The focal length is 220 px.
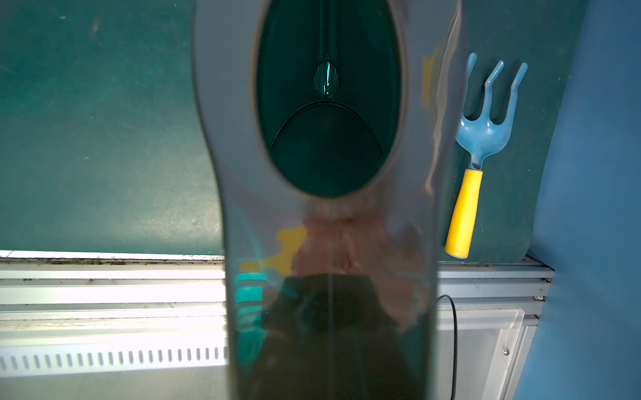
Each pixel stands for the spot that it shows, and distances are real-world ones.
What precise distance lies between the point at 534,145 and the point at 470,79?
0.438 ft

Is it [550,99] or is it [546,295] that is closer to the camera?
[550,99]

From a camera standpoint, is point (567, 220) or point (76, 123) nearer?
point (76, 123)

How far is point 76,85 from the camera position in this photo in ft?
0.72

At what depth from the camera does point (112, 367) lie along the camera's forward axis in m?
0.28

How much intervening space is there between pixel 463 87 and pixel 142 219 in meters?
0.40

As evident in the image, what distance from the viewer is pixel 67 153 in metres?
0.23

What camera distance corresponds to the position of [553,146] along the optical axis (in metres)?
0.33

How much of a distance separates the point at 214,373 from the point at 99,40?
15.16 inches

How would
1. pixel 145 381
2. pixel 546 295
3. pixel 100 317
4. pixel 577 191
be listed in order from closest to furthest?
pixel 100 317, pixel 145 381, pixel 577 191, pixel 546 295

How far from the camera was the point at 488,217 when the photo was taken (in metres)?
0.32

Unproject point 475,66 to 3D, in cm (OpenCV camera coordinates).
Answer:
(18.8, -14.0, 27.1)

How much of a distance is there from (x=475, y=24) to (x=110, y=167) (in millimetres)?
435

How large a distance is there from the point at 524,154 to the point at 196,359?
512 millimetres

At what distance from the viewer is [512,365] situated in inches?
16.14

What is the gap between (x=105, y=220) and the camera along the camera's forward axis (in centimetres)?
24.8

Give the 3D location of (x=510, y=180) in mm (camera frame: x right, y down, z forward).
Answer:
(264, -12, 311)

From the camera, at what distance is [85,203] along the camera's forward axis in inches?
9.51

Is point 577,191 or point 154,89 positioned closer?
point 154,89

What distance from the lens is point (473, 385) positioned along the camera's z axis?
412mm

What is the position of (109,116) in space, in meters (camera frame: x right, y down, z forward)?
(-0.215, -0.071, 0.229)

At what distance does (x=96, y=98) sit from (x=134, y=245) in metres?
0.15

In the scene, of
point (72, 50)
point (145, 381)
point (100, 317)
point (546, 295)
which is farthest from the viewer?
point (546, 295)
